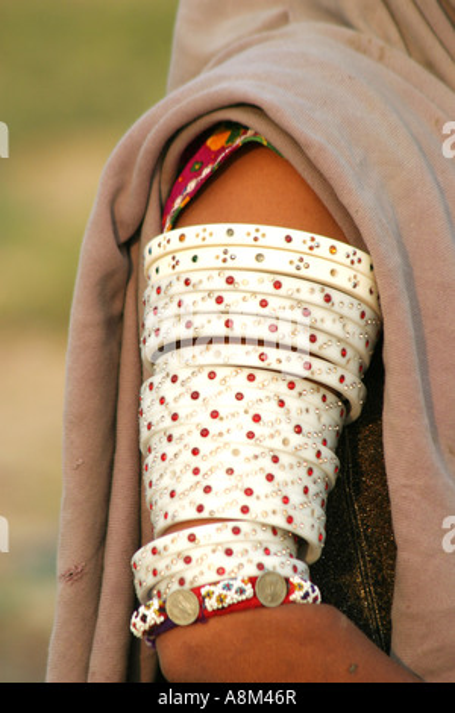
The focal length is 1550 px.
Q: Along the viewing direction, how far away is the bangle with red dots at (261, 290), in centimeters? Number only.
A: 74.6
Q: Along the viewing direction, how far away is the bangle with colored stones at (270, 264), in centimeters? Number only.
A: 74.9
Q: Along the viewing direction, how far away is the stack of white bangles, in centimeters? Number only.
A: 73.1
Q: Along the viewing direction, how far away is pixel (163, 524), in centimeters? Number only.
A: 73.8
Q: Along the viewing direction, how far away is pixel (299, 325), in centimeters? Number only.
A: 74.6
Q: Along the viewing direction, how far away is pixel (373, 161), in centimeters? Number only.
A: 79.3
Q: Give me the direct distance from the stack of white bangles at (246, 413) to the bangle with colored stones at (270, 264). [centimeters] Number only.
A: 7.4
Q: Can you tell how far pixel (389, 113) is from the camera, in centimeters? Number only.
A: 81.3
